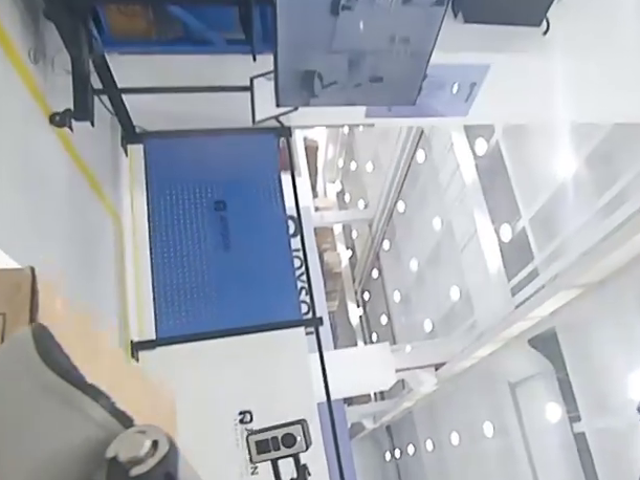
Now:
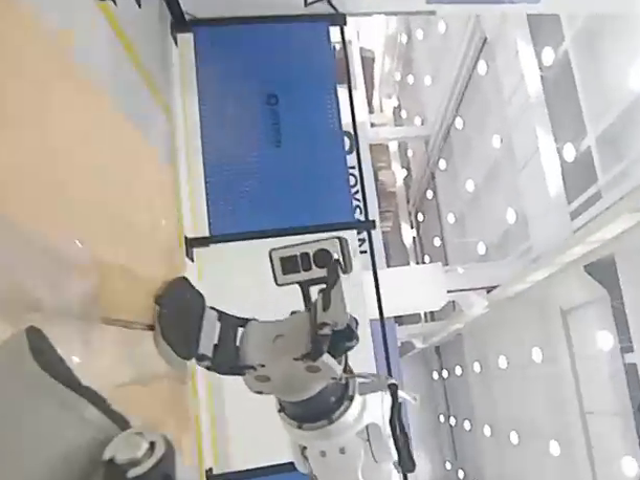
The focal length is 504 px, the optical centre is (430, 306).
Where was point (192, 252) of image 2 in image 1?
[137, 355]
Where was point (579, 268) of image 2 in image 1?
[523, 342]
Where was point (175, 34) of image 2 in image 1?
[125, 145]
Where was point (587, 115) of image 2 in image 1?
[520, 199]
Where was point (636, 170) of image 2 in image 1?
[568, 249]
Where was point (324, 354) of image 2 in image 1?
out of view
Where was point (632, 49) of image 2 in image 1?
[555, 142]
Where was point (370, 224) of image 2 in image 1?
[316, 319]
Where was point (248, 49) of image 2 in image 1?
[198, 158]
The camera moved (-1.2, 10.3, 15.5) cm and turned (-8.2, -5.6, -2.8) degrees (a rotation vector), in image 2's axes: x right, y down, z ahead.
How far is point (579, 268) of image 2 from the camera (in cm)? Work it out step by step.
In image 1: (523, 342)
Lens distortion: small
Without the rotation = (523, 342) rotated by (8.2, 5.6, 2.8) degrees = (575, 276)
Shift in y = 276 − 268 = 8 px, too small to triangulate
Depth by eye ≈ 621.0 cm
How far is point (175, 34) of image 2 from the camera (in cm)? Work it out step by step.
In image 1: (125, 145)
Lens distortion: too large to triangulate
Depth by eye ≈ 327.9 cm
